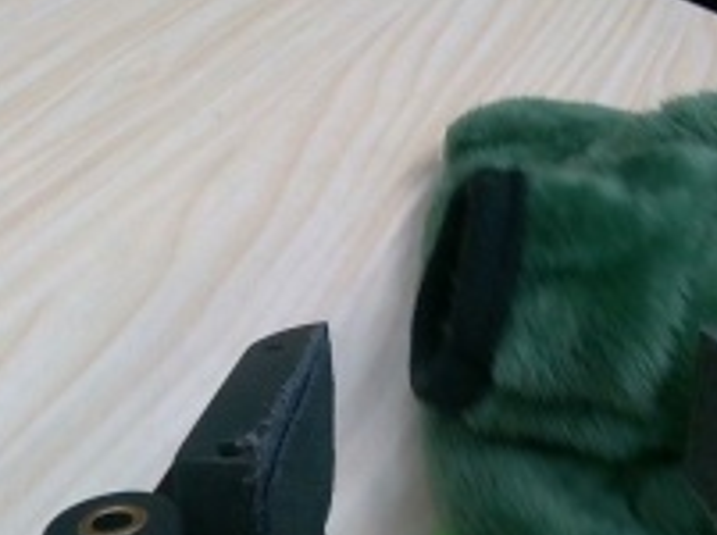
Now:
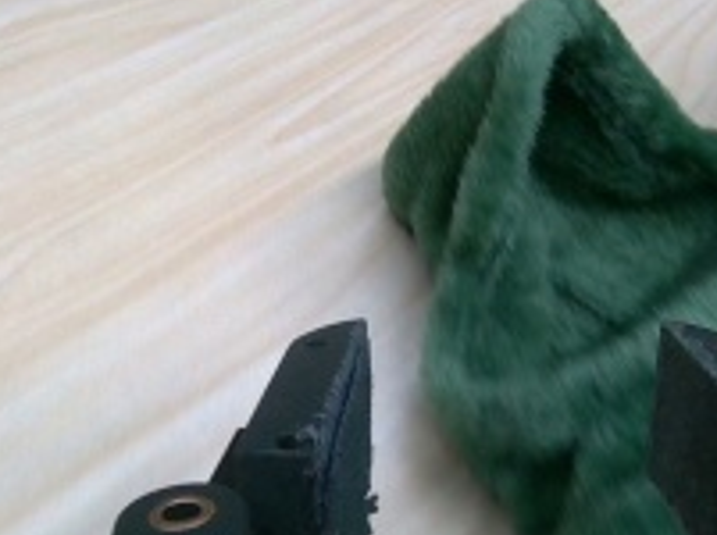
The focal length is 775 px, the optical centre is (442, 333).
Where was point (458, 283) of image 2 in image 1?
moved
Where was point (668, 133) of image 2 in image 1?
moved
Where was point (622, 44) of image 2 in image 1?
moved
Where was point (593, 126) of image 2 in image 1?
moved
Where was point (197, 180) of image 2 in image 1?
out of view
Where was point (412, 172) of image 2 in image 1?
moved
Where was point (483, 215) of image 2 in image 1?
moved
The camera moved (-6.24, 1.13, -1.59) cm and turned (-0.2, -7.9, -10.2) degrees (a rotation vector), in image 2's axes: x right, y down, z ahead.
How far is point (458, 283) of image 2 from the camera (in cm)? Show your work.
In image 1: it moved, so can't triangulate
Estimated depth: about 17.6 cm
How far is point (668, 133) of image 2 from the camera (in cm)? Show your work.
In image 1: it moved, so can't triangulate
Estimated depth: about 20.2 cm
